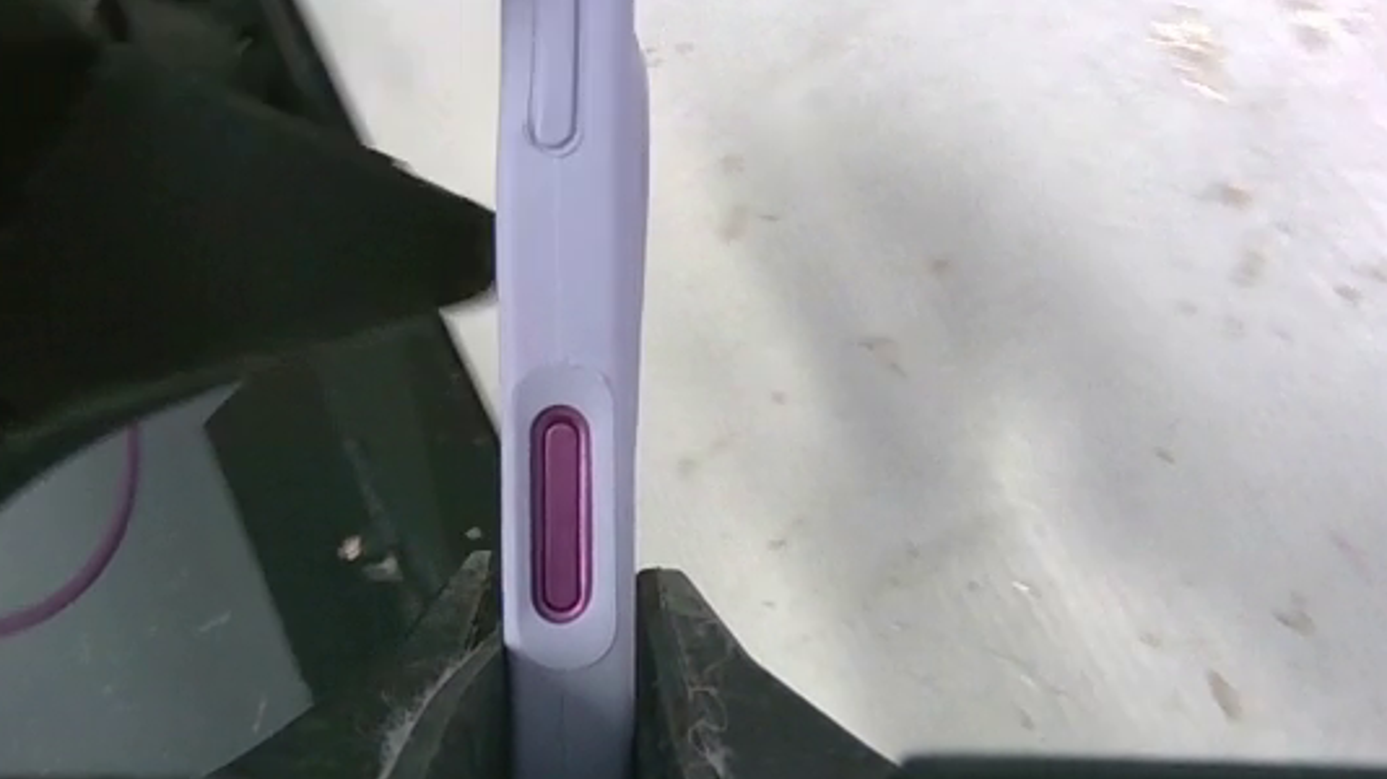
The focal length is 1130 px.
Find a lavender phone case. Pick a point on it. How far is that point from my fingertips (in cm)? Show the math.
Where the fingertips would meet: pixel (574, 583), depth ≈ 14.9 cm
Lavender phone case: pixel (570, 346), depth ≈ 9.8 cm
Ahead = object depth − fingertip depth = 9.8 − 14.9 = -5.1 cm
Right of the fingertips ≈ 0.1 cm
Down from the fingertips ≈ -2.7 cm
Straight-line distance = √(ahead² + right² + down²) = √((-5.1)² + 0.1² + (-2.7)²) = 5.8 cm
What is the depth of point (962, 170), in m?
0.288
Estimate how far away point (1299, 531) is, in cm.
24.7
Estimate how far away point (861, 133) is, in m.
0.304
